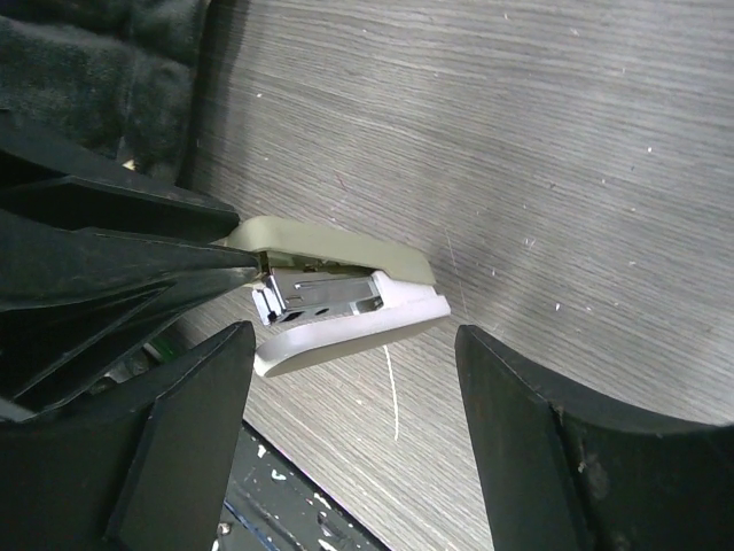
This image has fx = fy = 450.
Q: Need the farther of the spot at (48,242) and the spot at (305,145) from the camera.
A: the spot at (305,145)
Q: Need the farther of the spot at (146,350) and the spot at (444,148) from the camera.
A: the spot at (146,350)
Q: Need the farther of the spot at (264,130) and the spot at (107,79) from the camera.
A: the spot at (264,130)
